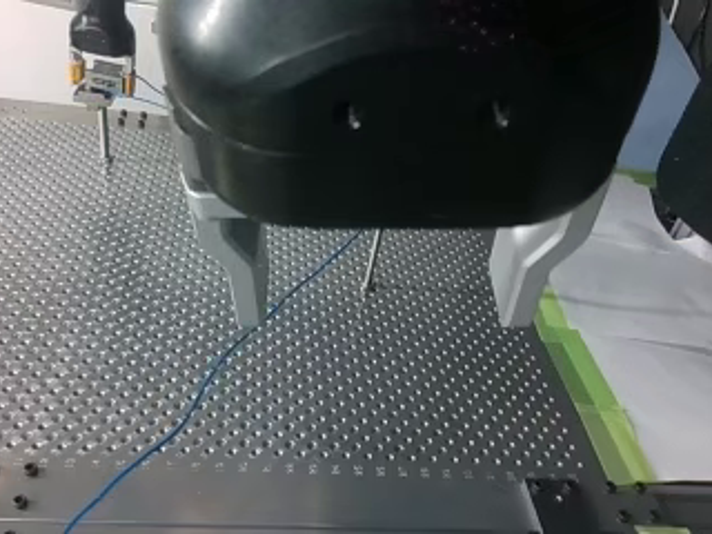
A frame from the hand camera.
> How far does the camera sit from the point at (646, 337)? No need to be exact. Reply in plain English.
It's about 82 cm away.
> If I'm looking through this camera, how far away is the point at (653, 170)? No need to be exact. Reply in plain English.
123 cm or so.
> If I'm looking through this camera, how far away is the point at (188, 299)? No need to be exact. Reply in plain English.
Roughly 73 cm.
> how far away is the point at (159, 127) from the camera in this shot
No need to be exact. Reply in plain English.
I'd estimate 103 cm.
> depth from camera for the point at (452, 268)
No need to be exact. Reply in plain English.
The depth is 86 cm.
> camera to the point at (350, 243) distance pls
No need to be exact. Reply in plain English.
That's 86 cm.
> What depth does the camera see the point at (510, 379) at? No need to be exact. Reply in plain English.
The depth is 71 cm.
